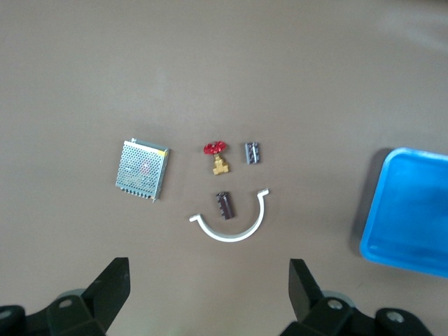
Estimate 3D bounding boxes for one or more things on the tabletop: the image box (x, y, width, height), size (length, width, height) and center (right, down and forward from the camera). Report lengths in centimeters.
1. white curved handle: [190, 189, 79, 53], [19.5, 9.5, 2.6], [2.7, 12.6, 64.9] cm

